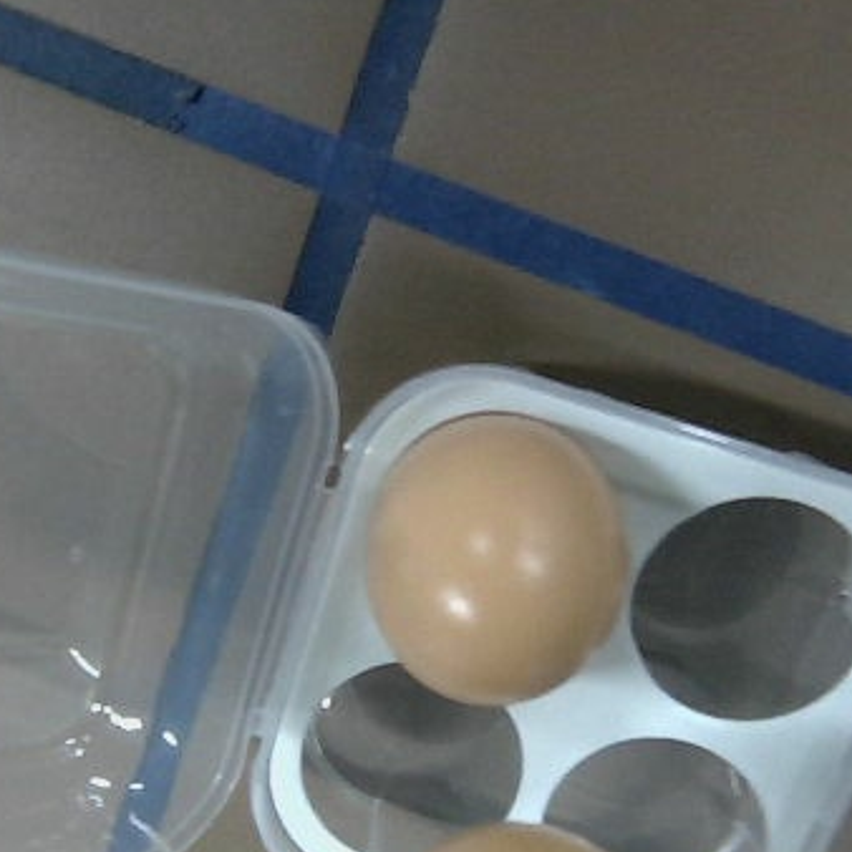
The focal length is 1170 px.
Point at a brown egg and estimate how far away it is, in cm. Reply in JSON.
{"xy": [495, 528], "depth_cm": 17.1}
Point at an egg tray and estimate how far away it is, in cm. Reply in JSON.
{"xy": [707, 747], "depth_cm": 20.6}
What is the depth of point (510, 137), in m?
0.205
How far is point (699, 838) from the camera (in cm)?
23.2
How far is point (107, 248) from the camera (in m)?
0.216
